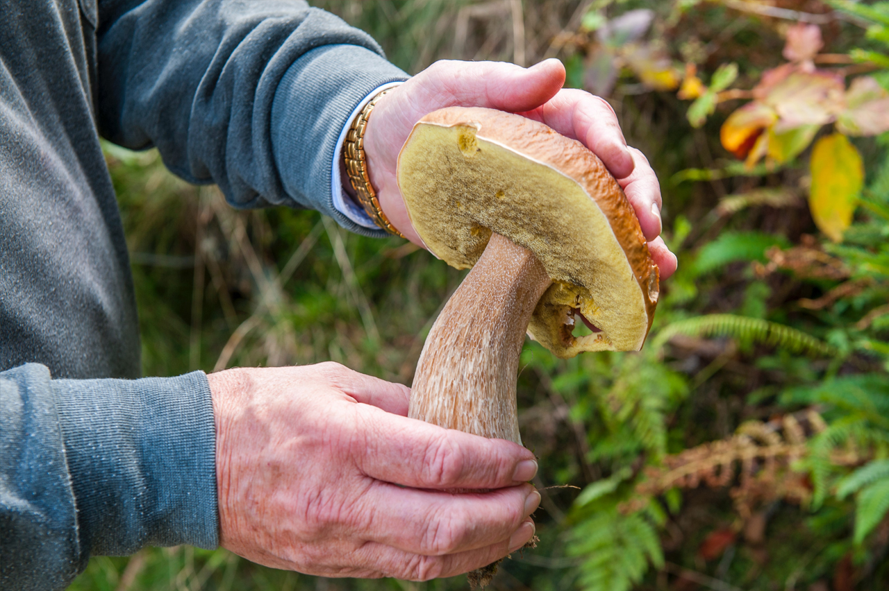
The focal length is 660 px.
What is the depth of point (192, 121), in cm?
33.0
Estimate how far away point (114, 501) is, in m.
0.22
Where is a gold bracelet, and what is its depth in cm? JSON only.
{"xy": [361, 168], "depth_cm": 31.3}
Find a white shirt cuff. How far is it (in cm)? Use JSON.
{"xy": [336, 181], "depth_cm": 31.8}
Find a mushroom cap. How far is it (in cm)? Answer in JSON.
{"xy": [536, 216], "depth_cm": 23.2}
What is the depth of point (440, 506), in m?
0.23
